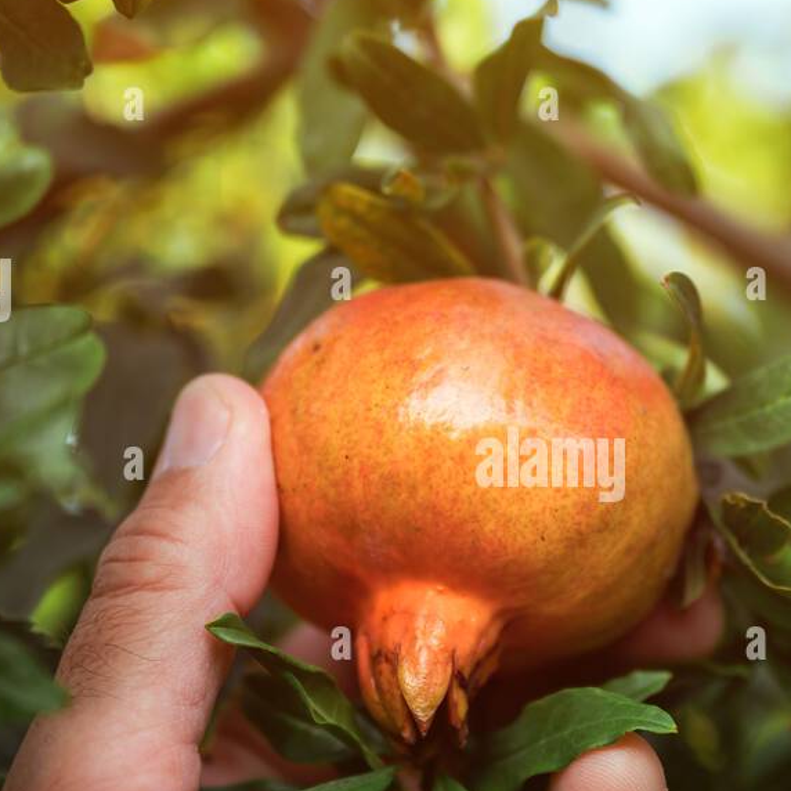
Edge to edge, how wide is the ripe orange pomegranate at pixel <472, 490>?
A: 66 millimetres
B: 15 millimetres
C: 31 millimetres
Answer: A
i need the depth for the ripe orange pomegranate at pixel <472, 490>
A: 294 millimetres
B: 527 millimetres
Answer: A
